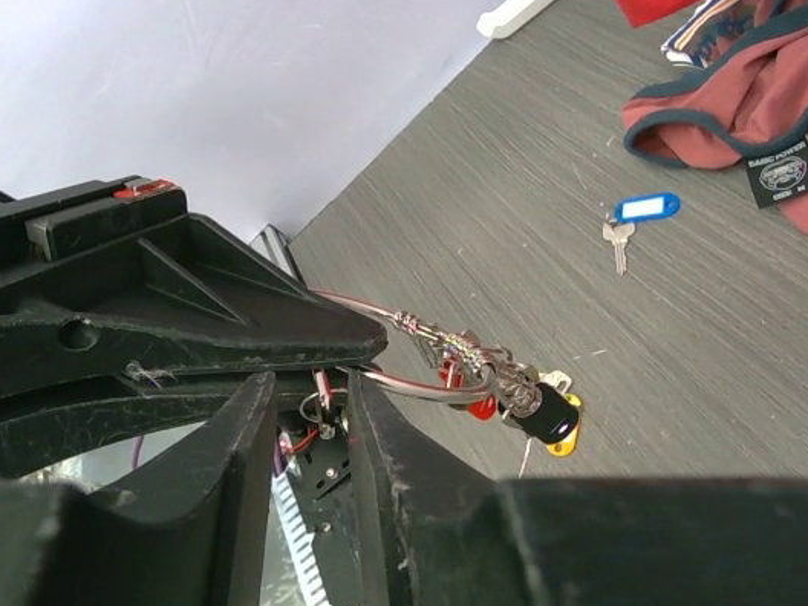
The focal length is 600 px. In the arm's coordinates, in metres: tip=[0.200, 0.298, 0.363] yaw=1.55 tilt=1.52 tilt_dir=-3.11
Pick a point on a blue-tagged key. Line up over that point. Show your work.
Blue-tagged key: at (638, 208)
Spot straight below the gripper: (667, 599)
Offset right in the image ≈ 0.070 m, ignoring height (the point only appears left of the landing spot because of the viewpoint)
Offset up in the image ≈ 0.284 m
Image right, in the arm's axes = (cos(yaw), sin(yaw)) = (cos(1.55), sin(1.55)) = (0.021, 1.000)
Image up, in the arm's axes = (-sin(yaw), cos(yaw)) = (-1.000, 0.021)
Move = offset right × image right + offset up × image up = 0.070 × (0.021, 1.000) + 0.284 × (-1.000, 0.021) = (-0.283, 0.076) m
Target = tip + move = (0.200, 0.298) + (-0.283, 0.076) = (-0.083, 0.374) m
Distance to move = √((-0.283)² + 0.076²) = 0.293 m
Lined up before the move (within 0.02 m)? 0.293 ≥ 0.02, so no
